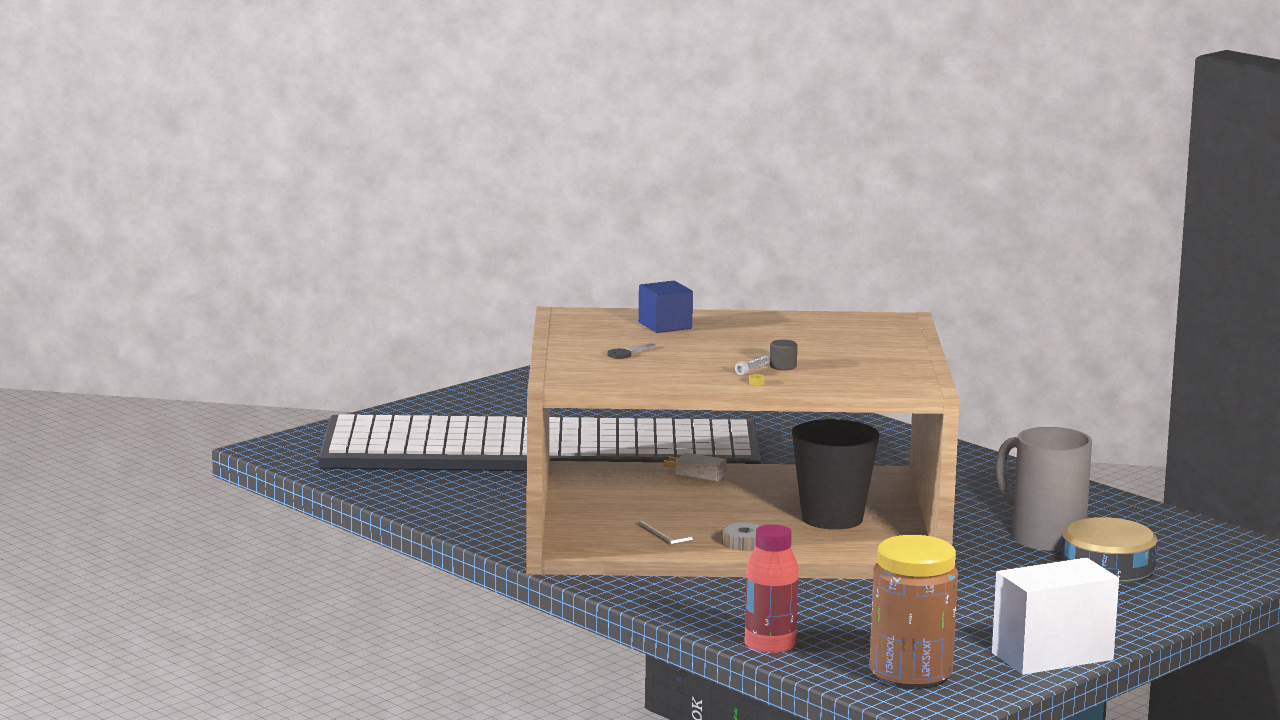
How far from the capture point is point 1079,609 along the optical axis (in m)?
2.510

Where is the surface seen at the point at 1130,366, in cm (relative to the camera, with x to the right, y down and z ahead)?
(88.3, 1.2, 544.3)

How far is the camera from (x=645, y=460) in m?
2.967

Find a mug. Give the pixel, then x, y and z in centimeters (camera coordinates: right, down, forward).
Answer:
(1046, 483), at (37.2, 11.3, 276.6)

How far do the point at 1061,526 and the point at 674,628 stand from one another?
1.350 feet

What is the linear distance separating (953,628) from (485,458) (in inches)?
25.56

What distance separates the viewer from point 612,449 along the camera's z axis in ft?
9.794

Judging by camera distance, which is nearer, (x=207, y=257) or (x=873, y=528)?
(x=873, y=528)

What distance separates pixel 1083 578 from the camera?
251.5 centimetres

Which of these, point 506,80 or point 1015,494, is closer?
point 1015,494

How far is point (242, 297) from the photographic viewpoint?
568.3 cm

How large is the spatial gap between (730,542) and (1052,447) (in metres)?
0.326

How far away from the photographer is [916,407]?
2.660 metres

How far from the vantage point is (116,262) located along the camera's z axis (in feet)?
18.715

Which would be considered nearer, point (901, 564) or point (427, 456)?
point (901, 564)

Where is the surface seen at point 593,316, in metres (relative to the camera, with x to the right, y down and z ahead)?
(-0.044, -0.042, 2.885)

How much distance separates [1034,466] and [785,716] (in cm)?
149.5

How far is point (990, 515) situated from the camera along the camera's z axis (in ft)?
9.420

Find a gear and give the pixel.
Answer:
(740, 536)
